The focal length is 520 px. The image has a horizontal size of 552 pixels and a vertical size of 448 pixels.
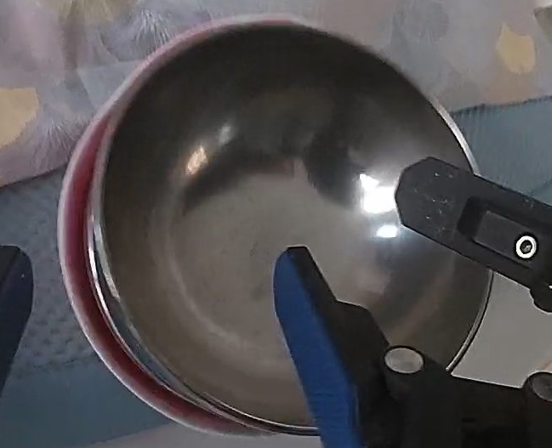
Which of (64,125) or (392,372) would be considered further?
(64,125)

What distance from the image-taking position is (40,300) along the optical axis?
0.633 ft

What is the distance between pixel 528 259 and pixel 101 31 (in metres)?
0.21

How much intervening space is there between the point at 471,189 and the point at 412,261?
43 mm

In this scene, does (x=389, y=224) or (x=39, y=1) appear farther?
(x=39, y=1)

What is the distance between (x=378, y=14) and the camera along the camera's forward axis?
1.017ft

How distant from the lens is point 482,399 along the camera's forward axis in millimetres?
80

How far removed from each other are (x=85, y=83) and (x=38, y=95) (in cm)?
2.3

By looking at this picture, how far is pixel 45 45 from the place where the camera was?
210mm

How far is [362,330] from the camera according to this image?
0.09 m

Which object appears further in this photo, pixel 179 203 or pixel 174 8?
pixel 174 8

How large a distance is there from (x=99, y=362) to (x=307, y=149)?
12.0 centimetres

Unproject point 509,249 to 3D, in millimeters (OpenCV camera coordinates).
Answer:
(55, 8, 114)

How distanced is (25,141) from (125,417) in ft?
0.41

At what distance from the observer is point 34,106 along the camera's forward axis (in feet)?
0.66

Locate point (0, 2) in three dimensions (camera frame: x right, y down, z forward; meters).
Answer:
(-0.128, -0.102, 0.204)

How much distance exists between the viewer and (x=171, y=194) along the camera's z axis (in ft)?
0.46

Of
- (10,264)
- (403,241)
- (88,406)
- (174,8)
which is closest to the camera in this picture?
(10,264)

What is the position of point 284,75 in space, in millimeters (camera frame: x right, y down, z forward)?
(3, -42, 146)

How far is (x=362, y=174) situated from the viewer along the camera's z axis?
16.1cm

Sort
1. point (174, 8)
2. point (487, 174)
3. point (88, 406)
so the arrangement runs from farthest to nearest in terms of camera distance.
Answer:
point (487, 174) → point (174, 8) → point (88, 406)

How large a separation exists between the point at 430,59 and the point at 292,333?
0.27 metres

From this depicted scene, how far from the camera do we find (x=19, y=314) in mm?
103
